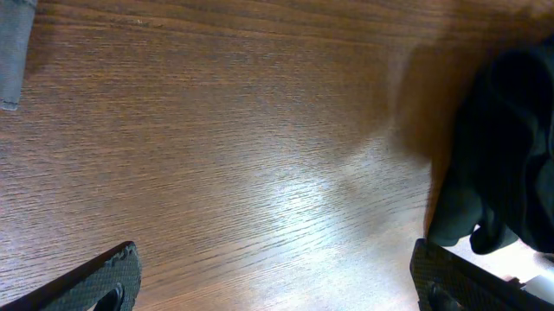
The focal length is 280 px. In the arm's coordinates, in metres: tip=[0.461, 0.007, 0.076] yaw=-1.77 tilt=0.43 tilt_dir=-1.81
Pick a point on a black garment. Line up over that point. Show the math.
Black garment: pixel (497, 191)
Going straight down, the gripper lands at: (214, 152)
Error right in the picture: about 0.235 m
Error up in the picture: about -0.065 m
Picture right, in the arm's axes = (cos(yaw), sin(yaw)) = (cos(-1.77), sin(-1.77)) = (-0.198, -0.980)
Picture up, in the arm's axes = (-sin(yaw), cos(yaw)) = (0.980, -0.198)
Move = error right * picture right + error up * picture up = 0.235 * (-0.198, -0.980) + (-0.065) * (0.980, -0.198) = (-0.110, -0.217) m
New position = tip + move = (0.461, 0.007) + (-0.110, -0.217) = (0.351, -0.210) m
Length of the move = sqrt((-0.110)^2 + (-0.217)^2) = 0.243 m
Lined up already (within 0.02 m)? 0.243 >= 0.02, so no
